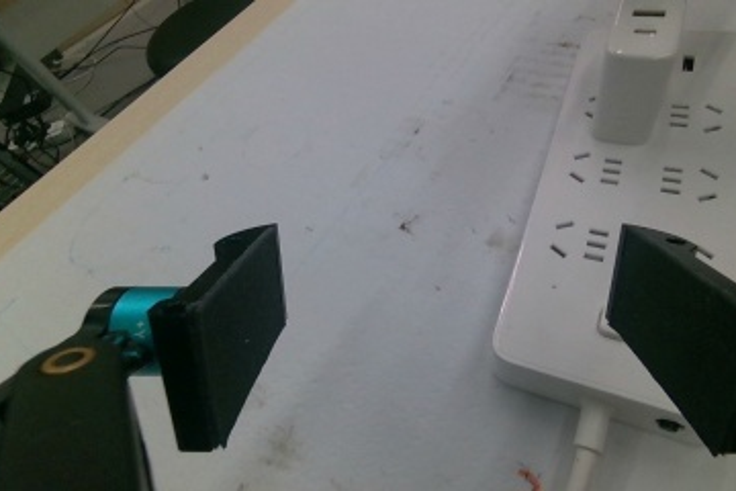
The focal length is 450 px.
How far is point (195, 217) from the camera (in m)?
0.287
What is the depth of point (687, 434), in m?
0.159
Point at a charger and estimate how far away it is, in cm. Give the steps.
Pixel: (632, 78)
Endpoints: (604, 63), (666, 75)
Span in pixels = sqrt((666 - 604)^2 + (75 - 63)^2) = 63 px
Physical span ≈ 2.5 cm
Distance from the camera = focal length * physical span / span in pixels = 450 * 2.5 / 63 = 17.9 cm
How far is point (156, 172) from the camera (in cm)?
32.2
